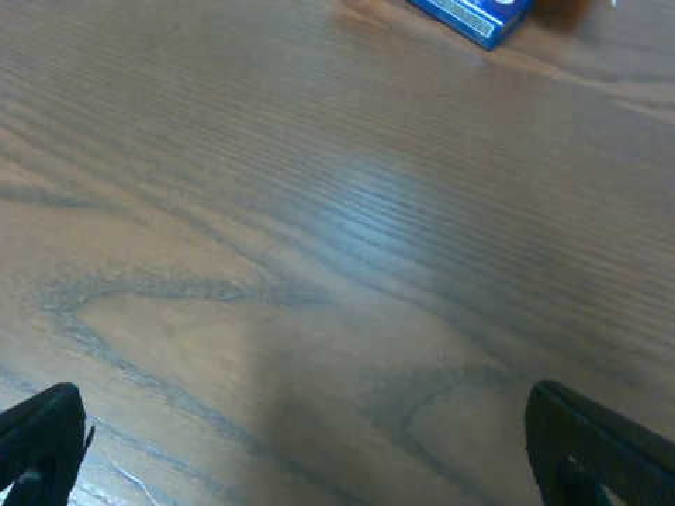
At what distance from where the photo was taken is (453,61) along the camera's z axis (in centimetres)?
27.1

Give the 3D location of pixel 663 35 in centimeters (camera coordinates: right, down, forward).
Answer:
(20.6, -13.8, 30.7)

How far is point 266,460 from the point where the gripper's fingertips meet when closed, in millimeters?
82

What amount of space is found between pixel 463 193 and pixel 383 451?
12.7cm

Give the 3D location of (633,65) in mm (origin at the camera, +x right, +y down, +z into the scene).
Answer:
(179, -114, 290)

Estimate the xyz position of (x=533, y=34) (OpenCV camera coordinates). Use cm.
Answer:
(12.1, -13.5, 29.1)

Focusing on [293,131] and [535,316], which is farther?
[293,131]

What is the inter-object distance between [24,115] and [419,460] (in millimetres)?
240

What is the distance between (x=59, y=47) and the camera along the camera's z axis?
0.774 ft

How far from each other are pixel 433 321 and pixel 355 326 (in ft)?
0.111

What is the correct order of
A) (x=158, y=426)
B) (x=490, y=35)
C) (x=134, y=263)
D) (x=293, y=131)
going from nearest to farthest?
(x=158, y=426), (x=134, y=263), (x=293, y=131), (x=490, y=35)

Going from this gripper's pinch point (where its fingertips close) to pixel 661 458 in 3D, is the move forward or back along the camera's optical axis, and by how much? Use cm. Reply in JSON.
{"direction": "back", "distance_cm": 2.6}

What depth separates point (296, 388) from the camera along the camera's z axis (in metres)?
0.176

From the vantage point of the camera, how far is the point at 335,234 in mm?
209

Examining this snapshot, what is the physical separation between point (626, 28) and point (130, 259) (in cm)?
33.1

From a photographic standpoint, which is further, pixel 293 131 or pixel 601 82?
pixel 601 82

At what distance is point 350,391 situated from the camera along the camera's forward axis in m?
0.179

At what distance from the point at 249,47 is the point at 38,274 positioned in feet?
0.540

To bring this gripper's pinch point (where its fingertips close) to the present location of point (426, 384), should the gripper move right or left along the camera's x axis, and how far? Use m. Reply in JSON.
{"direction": "right", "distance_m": 0.044}

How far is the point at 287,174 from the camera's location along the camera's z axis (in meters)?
0.220

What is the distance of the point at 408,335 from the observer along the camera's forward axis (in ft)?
0.633

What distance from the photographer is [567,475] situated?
0.082 meters

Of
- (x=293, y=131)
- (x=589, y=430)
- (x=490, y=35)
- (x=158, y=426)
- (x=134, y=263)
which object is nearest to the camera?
(x=589, y=430)

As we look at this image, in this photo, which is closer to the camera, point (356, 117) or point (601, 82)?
point (356, 117)

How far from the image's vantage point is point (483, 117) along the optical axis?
0.254 m

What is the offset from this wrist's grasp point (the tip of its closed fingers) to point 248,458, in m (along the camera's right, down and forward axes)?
(-0.024, 0.040, 0.068)

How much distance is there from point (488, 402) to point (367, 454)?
0.174ft
